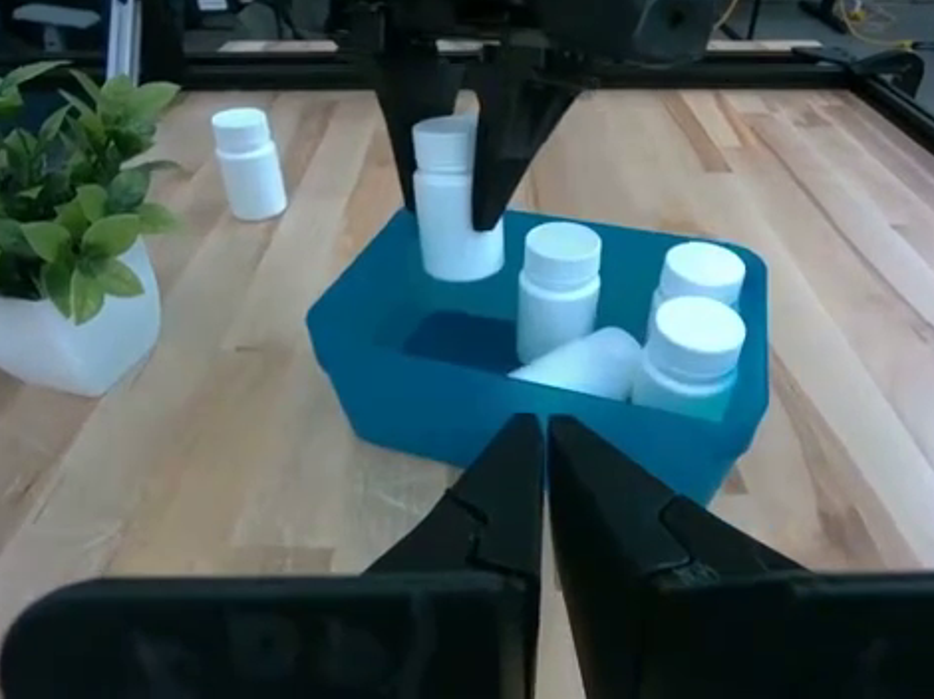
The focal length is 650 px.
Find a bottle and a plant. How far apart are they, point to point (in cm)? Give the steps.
Bottle: pixel (559, 298), depth ≈ 27.8 cm
Plant: pixel (2, 215), depth ≈ 26.3 cm
Gap across the image ≈ 23.2 cm
Depth gap = 27.8 - 26.3 = 1.5 cm
Distance = √(gap across the image² + depth gap²) = √(23.2² + 1.5²) = 23.2 cm
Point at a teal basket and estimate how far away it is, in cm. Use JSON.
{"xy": [412, 334], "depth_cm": 34.1}
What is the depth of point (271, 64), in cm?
70.0
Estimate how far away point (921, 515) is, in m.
0.274
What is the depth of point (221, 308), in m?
0.386
